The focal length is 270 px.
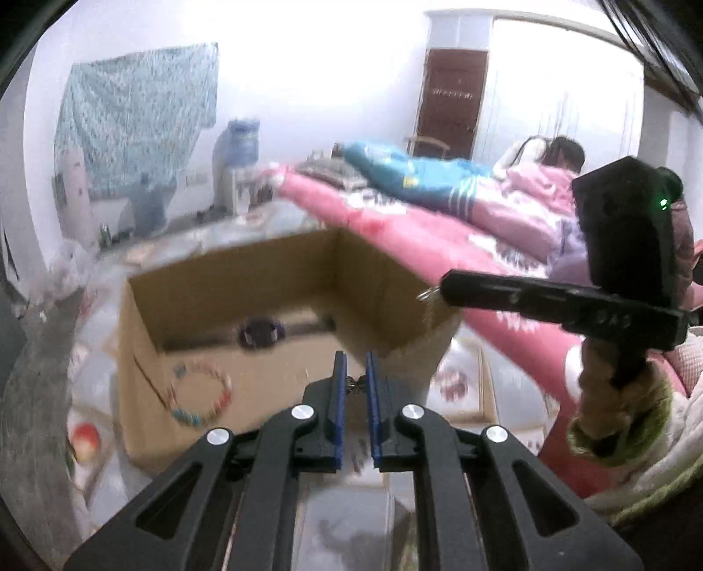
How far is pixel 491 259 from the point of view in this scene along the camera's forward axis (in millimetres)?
550

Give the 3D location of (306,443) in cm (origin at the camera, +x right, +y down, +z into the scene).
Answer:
(-1.3, 4.3, 7.1)

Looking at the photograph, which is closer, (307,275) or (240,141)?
(307,275)

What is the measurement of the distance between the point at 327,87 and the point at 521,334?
254.8 cm

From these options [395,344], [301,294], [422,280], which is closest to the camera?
[422,280]

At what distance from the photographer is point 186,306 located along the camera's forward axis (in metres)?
0.299

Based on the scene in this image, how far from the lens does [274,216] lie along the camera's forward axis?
65.1 cm

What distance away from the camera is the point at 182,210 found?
5.909ft

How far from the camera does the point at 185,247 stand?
520 mm

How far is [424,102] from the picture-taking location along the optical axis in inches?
100.87

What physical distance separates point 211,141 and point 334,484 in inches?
89.24

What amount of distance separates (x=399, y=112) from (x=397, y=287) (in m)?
3.065

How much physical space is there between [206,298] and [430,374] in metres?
0.282

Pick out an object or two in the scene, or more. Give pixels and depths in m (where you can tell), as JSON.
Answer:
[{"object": "colourful beaded bracelet", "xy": [200, 393]}, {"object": "open brown cardboard box", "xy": [281, 316], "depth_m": 0.375}, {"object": "small metal ring", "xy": [427, 293]}, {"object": "pink quilt", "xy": [396, 229], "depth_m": 0.593}, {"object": "pink quilted bed", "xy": [440, 246], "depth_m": 0.545}, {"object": "water dispenser", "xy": [235, 163]}]

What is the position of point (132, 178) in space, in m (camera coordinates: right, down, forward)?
(-1.615, -0.864, 1.377)

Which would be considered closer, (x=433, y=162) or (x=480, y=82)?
(x=433, y=162)

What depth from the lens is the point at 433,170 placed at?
42.25 inches

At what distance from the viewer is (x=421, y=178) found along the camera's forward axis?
810 millimetres
